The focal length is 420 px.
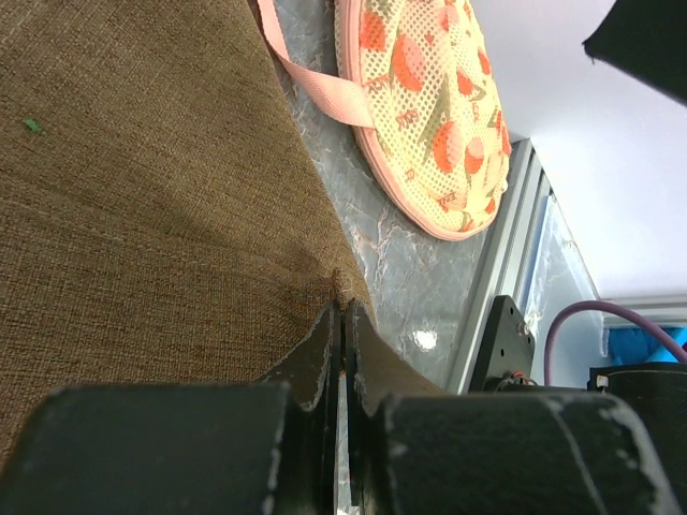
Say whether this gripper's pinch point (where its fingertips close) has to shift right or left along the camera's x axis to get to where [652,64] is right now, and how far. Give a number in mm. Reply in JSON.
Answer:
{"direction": "right", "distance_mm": 62}

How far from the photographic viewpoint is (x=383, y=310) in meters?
0.234

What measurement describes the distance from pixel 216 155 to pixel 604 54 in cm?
11.9

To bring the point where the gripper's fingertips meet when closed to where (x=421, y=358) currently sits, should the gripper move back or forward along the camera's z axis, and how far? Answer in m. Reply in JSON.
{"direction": "forward", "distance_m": 0.106}

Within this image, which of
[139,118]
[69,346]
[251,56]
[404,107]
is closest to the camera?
[69,346]

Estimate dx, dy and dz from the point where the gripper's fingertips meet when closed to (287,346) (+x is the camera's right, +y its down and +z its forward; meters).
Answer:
(-0.021, 0.013, 0.003)

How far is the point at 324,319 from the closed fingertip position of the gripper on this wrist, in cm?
2.7

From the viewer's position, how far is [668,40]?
0.265ft

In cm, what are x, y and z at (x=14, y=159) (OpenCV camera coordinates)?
(-9.1, -2.7, 11.3)

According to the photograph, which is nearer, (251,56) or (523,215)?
(251,56)

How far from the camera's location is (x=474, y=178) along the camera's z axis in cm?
27.2

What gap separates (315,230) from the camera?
0.167 meters

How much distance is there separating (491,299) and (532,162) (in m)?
0.207

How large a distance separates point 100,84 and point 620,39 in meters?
0.140

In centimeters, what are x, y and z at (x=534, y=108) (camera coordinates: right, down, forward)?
(19.1, -15.6, 43.3)

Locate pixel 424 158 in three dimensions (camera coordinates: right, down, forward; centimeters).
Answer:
(4.3, -5.8, 24.1)

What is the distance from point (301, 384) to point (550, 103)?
44.4 cm

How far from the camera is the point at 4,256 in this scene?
0.349ft

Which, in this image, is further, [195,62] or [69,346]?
[195,62]

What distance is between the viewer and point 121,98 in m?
0.133

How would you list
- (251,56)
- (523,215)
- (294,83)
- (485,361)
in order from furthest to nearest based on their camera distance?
1. (523,215)
2. (485,361)
3. (294,83)
4. (251,56)

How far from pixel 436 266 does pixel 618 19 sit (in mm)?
206

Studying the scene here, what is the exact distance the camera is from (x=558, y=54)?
38.5 cm

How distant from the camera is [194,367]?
131 millimetres

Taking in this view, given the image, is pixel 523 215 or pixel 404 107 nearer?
pixel 404 107

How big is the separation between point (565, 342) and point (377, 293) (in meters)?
0.321

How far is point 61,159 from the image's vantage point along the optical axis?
120 millimetres
